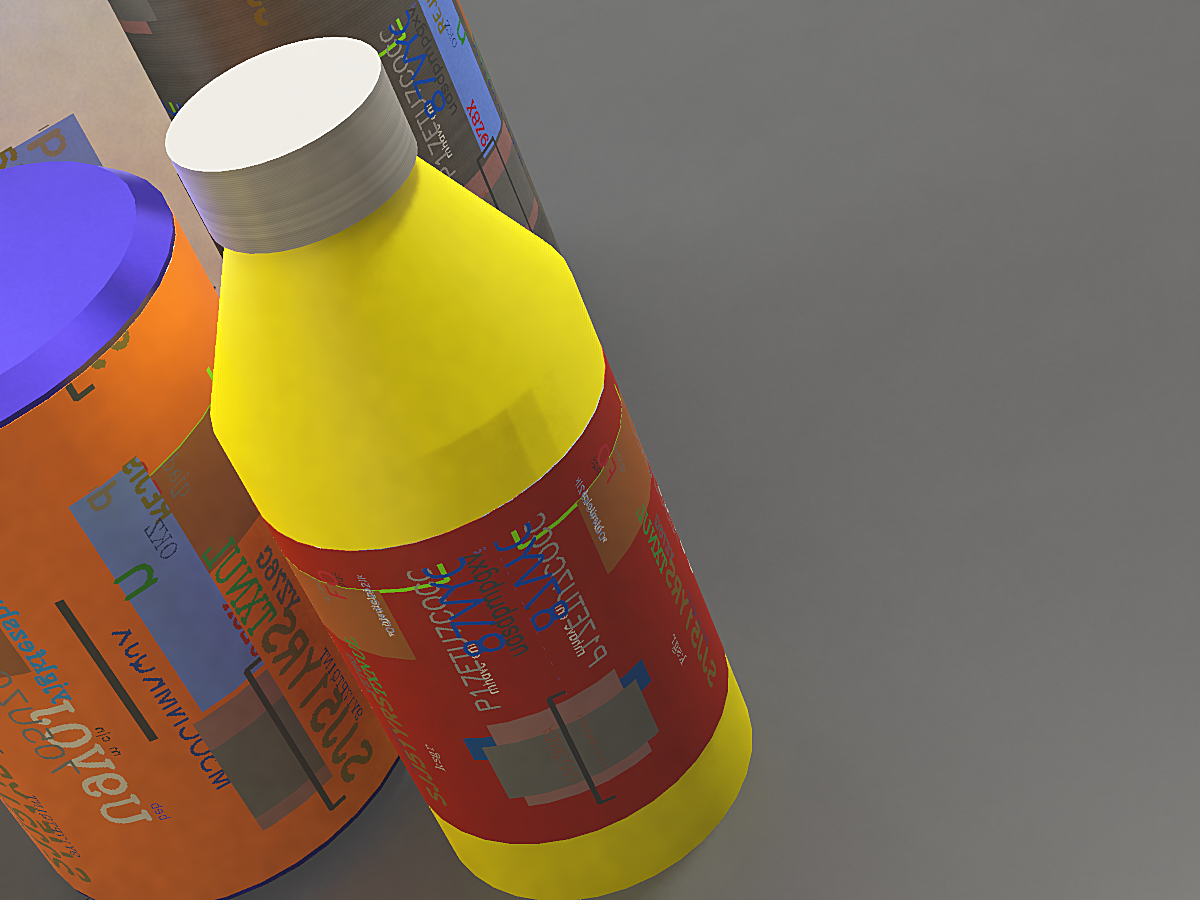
> Tell me the distance from the viewpoint to the spot at (328,377). Use millimeters.
roughly 266 mm
> Quick one: depth of the bottle at pixel (456,483)? Use millimeters.
roughly 271 mm
> Say the depth of the spot at (917,402). Use millimeters.
roughly 390 mm
